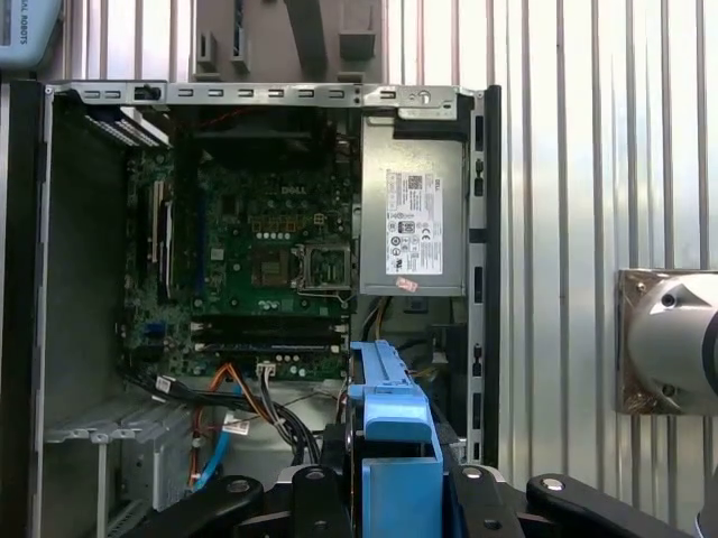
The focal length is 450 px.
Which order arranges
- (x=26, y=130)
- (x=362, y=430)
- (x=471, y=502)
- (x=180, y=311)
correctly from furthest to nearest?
(x=180, y=311) > (x=26, y=130) > (x=362, y=430) > (x=471, y=502)

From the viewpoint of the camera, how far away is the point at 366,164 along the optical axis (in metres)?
0.34

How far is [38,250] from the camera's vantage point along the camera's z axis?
0.32 metres

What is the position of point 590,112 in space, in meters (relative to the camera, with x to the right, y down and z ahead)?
(0.266, -0.183, 0.501)

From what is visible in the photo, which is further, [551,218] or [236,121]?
[551,218]

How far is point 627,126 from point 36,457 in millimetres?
645

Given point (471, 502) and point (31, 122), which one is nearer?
point (471, 502)

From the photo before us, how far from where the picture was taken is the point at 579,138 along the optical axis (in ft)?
1.64

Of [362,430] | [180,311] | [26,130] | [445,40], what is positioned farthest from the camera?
[445,40]

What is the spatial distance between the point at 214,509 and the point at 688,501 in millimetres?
596

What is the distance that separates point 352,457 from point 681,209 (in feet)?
1.76

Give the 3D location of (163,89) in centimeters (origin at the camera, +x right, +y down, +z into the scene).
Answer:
(-14.1, -13.5, 32.2)

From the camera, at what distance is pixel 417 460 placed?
0.395ft

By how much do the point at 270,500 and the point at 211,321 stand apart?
37.9 centimetres

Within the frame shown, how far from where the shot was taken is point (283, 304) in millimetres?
473

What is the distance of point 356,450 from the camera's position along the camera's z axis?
0.418ft

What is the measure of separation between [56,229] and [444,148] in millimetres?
312

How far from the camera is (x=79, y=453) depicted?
1.312ft

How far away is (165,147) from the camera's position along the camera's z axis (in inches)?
18.63

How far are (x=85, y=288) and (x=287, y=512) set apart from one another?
37.2 cm

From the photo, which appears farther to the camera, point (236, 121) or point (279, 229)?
point (279, 229)

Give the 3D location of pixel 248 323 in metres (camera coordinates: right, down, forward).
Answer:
(-0.113, 0.052, 0.467)

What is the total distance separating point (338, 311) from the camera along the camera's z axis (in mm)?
473
